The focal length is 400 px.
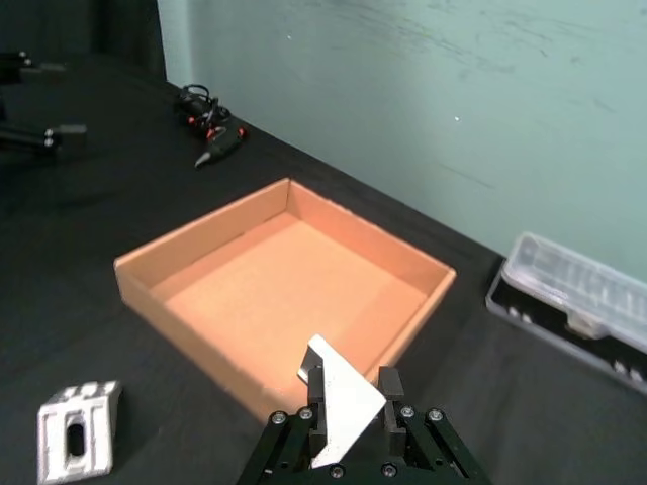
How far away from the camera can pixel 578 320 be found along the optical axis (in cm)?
33.6

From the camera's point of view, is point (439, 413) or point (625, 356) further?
point (625, 356)

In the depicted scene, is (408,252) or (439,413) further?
(408,252)

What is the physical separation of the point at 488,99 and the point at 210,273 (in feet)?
1.762

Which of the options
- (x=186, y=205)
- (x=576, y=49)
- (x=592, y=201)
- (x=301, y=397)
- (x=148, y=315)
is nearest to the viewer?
(x=301, y=397)

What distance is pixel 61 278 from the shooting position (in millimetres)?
322

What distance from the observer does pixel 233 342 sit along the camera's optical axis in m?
0.303

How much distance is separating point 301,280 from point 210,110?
11.22 inches

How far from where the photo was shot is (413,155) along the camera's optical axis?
30.22 inches

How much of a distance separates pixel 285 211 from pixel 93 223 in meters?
0.192

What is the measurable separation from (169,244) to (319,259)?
0.468 feet

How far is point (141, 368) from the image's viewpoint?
27.5 centimetres

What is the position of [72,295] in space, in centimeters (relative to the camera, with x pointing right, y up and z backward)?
(-19.8, -4.1, -31.2)

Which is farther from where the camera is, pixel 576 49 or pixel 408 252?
pixel 576 49

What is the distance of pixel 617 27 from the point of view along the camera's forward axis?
51.4cm

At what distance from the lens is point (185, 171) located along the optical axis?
18.90 inches

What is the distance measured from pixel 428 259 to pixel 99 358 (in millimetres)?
278

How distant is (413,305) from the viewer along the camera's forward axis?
0.369 m

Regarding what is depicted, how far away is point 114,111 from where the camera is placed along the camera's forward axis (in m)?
0.568

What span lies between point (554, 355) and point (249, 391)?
0.274m

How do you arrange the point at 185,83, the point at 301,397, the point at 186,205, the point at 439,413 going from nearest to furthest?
the point at 439,413, the point at 301,397, the point at 186,205, the point at 185,83

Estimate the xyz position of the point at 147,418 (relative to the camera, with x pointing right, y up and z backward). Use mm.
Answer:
(-111, -111, -250)

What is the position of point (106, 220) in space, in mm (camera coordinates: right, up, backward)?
(-211, 22, -387)
